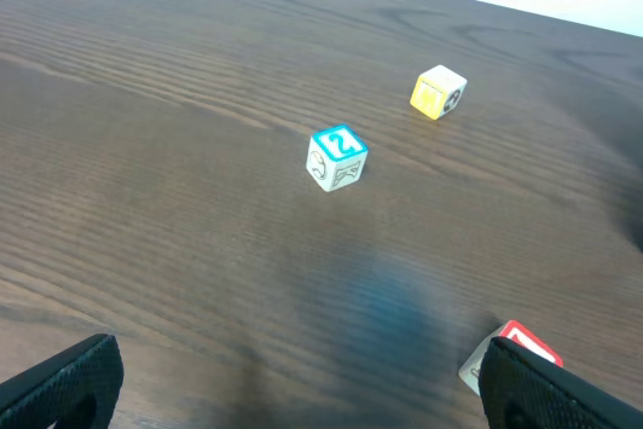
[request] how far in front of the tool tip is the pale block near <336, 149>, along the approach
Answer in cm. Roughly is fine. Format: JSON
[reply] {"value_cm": 18}
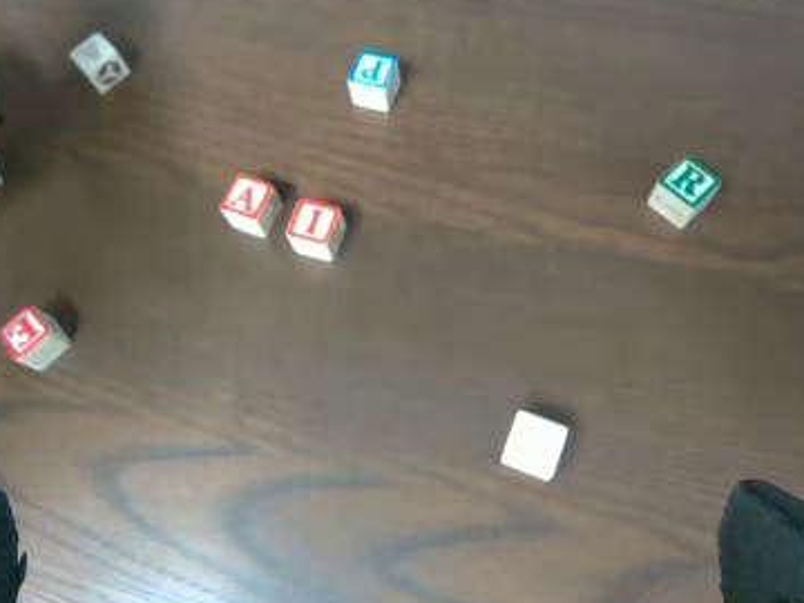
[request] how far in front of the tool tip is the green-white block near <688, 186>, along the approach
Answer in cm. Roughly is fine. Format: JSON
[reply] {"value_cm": 38}
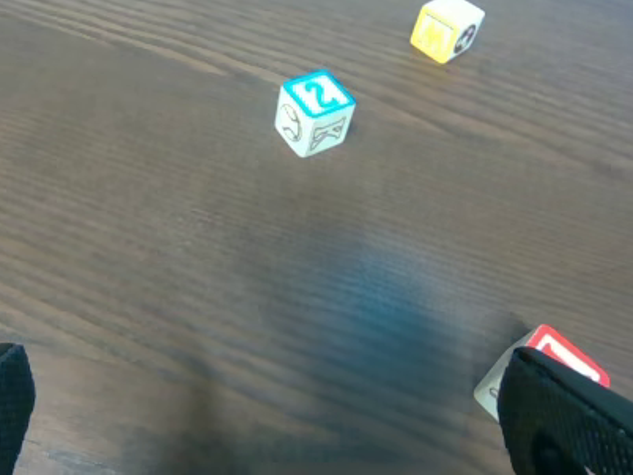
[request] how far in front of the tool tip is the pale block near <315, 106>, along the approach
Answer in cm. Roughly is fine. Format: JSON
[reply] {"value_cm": 18}
